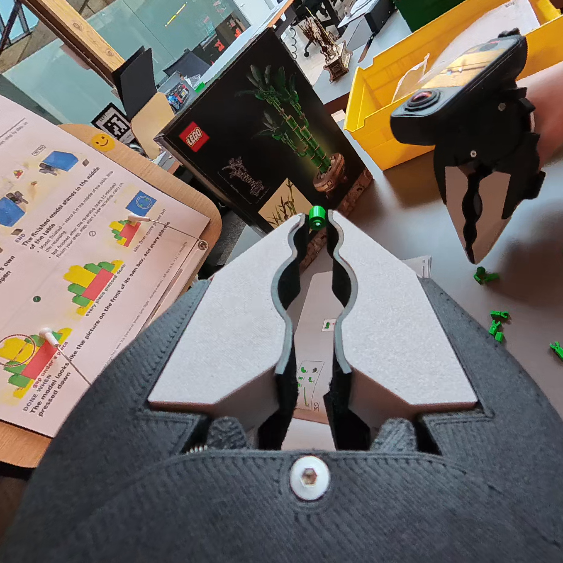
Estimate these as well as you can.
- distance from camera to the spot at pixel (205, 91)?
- 37.3 cm
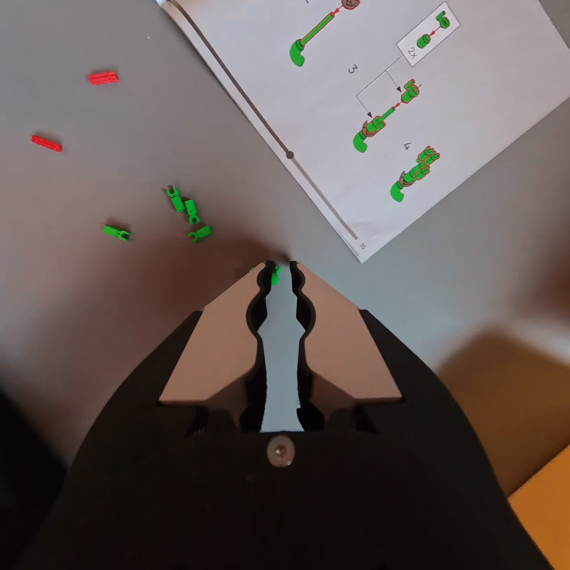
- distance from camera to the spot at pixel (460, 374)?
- 16.8 cm
